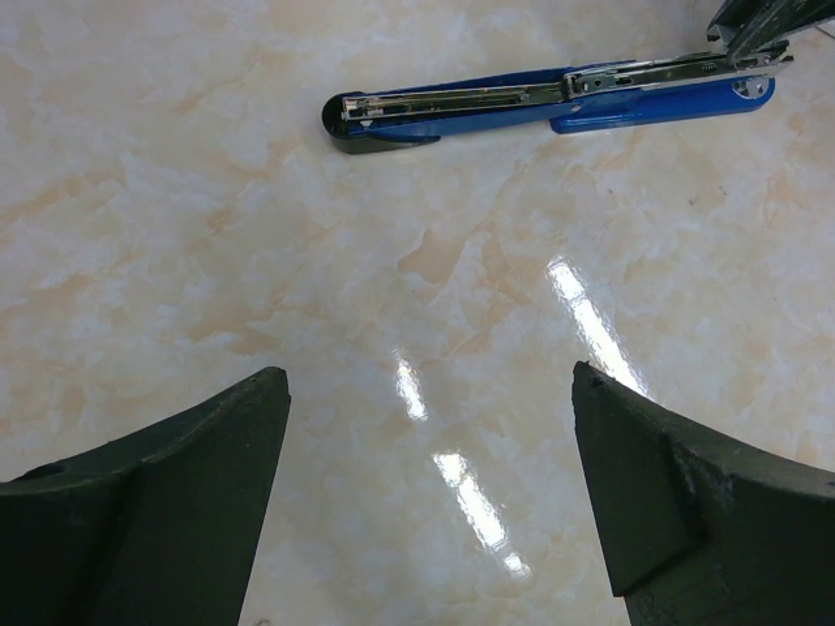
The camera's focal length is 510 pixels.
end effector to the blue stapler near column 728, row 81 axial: 0.232 m.
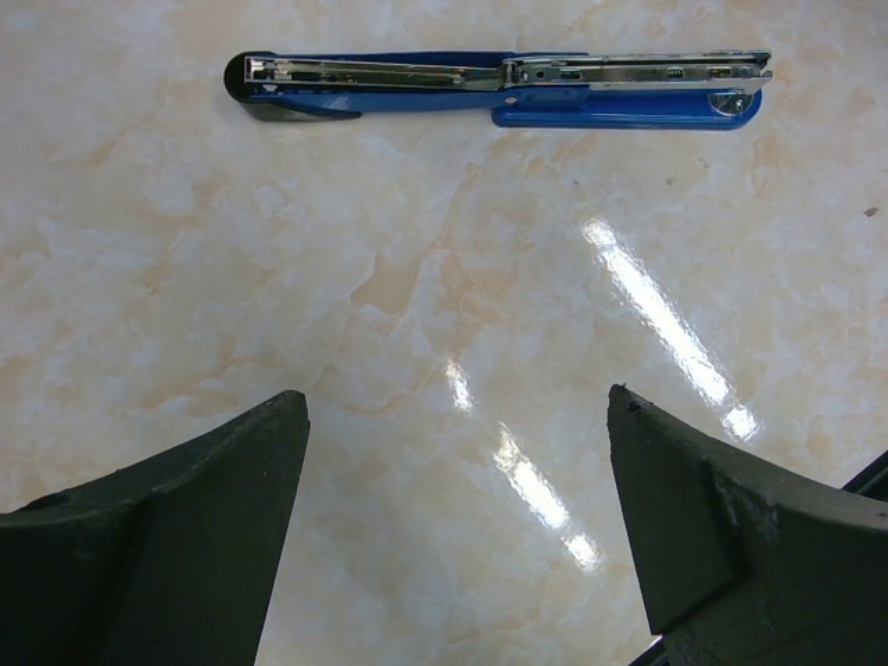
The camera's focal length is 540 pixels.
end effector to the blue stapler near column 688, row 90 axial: 0.205 m.
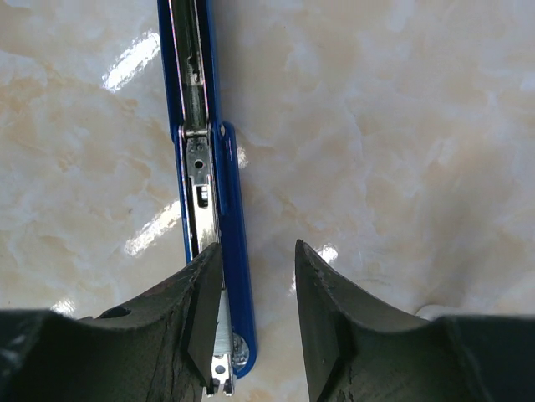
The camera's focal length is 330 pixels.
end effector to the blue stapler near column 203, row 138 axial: 0.045 m.
